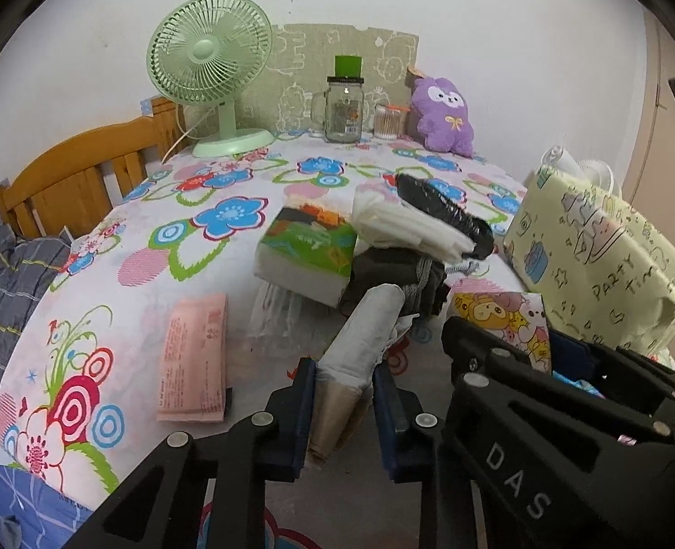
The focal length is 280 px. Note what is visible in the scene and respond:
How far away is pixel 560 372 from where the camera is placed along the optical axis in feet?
0.317

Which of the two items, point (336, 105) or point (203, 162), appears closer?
point (203, 162)

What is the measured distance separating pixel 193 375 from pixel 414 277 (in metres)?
0.134

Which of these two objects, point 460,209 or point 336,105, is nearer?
point 460,209

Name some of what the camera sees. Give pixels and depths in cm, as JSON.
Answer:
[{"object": "floral bedsheet", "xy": [133, 230], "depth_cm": 26.0}, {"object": "rolled grey-white cloth", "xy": [367, 336], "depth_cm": 11.7}]

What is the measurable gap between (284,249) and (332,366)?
0.068 meters

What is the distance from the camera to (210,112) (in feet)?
1.794

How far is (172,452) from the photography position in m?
0.052

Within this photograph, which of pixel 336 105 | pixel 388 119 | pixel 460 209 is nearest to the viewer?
pixel 460 209

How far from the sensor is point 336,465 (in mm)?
106

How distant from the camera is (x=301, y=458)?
0.065 metres

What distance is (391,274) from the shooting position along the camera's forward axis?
157mm

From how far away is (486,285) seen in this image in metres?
0.206

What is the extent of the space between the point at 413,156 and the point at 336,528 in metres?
0.527

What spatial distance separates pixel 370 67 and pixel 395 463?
720 mm

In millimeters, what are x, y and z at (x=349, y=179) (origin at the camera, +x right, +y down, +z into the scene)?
(15, -125, 356)

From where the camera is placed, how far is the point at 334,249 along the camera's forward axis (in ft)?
0.521

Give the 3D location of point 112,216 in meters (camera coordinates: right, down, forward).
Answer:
(-0.314, -0.088, 0.293)
